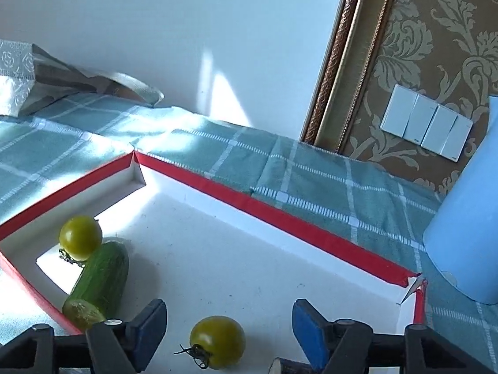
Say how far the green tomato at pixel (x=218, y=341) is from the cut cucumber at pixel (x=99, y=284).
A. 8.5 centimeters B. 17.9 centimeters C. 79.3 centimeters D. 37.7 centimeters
A.

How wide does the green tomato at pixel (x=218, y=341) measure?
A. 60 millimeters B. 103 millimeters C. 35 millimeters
C.

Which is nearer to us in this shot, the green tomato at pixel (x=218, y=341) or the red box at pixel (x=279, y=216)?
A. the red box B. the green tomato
B.

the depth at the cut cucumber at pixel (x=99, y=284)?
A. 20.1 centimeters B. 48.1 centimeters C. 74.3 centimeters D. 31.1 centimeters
A.

